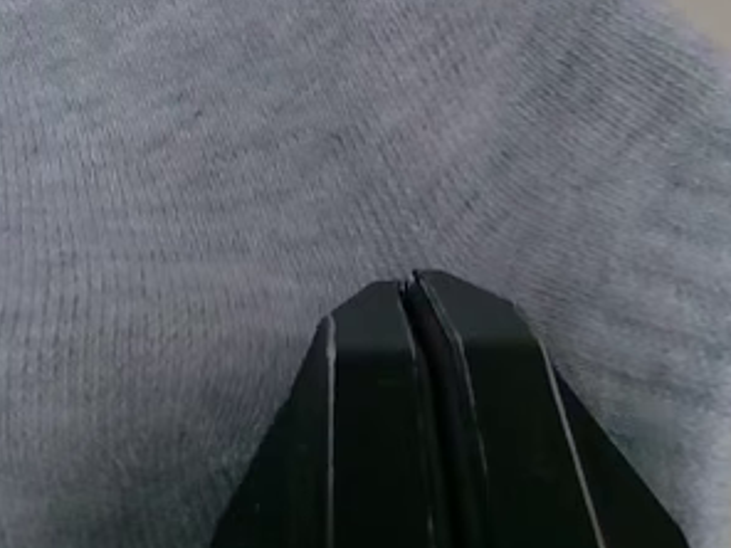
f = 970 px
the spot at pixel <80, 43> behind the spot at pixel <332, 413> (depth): 1.4 inches
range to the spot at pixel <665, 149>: 3.5 inches
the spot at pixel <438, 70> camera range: 3.9 inches
